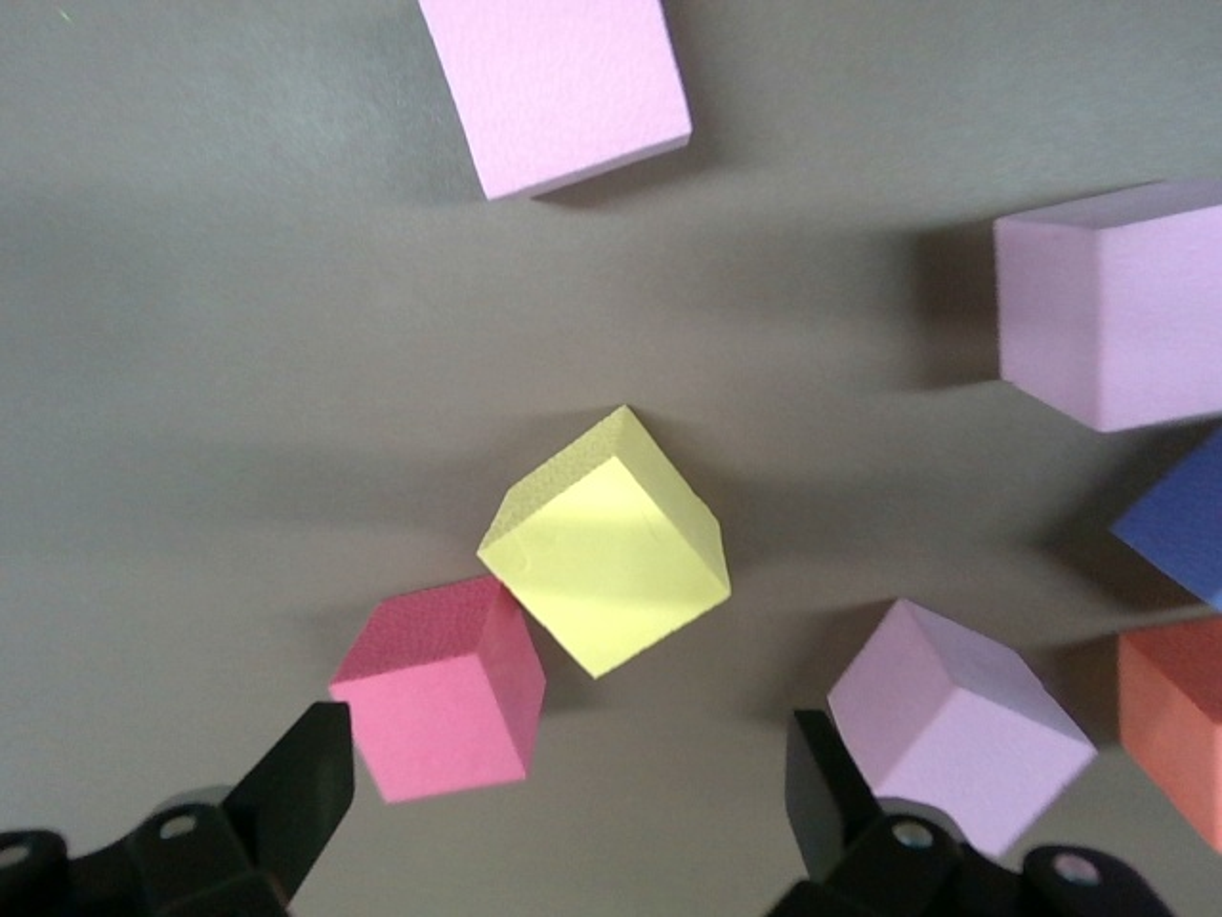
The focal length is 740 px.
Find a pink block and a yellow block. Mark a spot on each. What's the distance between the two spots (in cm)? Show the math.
Pink block: at (440, 679), depth ≈ 27.1 cm
Yellow block: at (604, 543), depth ≈ 24.7 cm
Difference in the image plane ≈ 8.0 cm
Depth difference = 27.1 - 24.7 = 2.4 cm
Total distance = √(difference in the image plane² + depth difference²) = √(8.0² + 2.4²) = 8.4 cm
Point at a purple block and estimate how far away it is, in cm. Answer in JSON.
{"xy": [1110, 281], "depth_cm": 20.7}
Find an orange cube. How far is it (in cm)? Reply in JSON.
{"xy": [1169, 663], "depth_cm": 29.6}
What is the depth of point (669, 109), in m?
0.20
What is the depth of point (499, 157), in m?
0.20
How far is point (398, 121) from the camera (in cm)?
25.8
